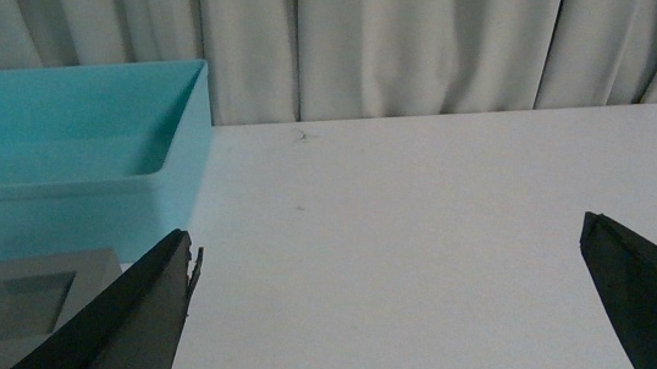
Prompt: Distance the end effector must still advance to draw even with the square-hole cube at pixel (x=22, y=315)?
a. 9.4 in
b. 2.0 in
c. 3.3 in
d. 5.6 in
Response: d. 5.6 in

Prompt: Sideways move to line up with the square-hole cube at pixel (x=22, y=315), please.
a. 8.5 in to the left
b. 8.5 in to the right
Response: a. 8.5 in to the left

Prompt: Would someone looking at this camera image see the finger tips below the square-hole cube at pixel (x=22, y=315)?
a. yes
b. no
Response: b. no

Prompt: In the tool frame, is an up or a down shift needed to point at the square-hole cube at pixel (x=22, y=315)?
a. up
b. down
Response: b. down

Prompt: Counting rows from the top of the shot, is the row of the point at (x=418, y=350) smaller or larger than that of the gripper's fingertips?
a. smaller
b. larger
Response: b. larger

